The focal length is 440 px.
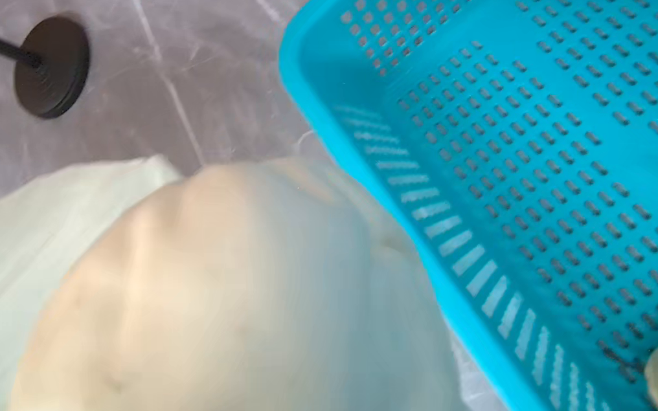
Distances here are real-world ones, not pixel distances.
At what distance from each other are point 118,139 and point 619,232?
0.42 meters

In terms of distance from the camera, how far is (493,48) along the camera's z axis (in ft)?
1.07

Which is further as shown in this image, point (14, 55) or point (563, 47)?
point (14, 55)

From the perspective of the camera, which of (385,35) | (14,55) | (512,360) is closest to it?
(512,360)

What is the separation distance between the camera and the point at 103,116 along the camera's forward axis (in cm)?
43.6

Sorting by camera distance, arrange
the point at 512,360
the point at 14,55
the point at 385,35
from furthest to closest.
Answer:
the point at 14,55 → the point at 385,35 → the point at 512,360

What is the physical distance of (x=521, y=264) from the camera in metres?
0.31

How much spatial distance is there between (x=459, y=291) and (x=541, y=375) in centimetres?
5.3

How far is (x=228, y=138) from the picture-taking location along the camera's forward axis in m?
0.39

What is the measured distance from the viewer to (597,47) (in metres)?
0.31

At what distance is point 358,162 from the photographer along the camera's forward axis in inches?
9.51

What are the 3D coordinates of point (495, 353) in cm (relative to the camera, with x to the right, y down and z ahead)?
(7.1, 6.0, 21.9)

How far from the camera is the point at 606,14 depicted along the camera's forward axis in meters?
0.31

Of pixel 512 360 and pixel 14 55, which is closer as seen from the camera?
pixel 512 360

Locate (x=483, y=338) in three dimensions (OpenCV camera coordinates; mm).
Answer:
(67, 54, 220)

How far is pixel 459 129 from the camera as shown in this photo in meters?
0.33

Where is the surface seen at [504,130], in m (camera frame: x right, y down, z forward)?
(0.116, -0.050, 0.320)

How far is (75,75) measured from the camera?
0.44 meters

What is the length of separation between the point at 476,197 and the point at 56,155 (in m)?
0.43

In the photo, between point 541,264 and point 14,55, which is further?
point 14,55

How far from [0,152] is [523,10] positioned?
57.5 cm

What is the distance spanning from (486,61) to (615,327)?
173 mm

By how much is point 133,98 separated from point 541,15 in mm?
368
